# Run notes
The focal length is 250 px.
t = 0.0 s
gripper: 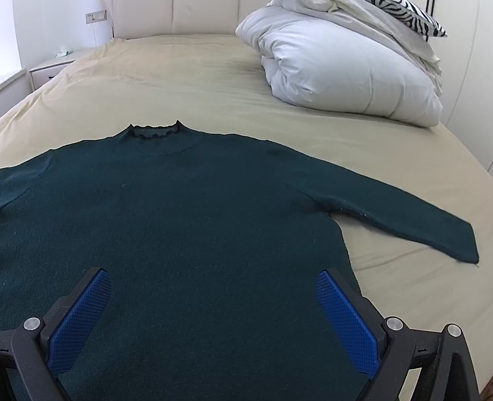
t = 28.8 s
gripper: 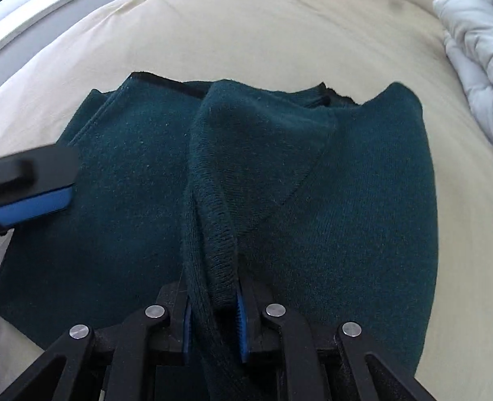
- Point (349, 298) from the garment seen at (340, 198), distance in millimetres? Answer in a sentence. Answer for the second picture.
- The distance from point (349, 298) to the garment seen at (340, 198) is 61 millimeters.
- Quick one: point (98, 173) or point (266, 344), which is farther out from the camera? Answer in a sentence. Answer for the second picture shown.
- Of point (266, 344) and point (98, 173), the more distant from the viewpoint is point (98, 173).
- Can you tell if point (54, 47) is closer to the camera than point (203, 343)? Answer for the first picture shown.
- no
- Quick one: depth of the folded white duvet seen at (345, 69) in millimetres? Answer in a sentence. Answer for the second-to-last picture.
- The folded white duvet seen at (345, 69) sits 517 millimeters from the camera.
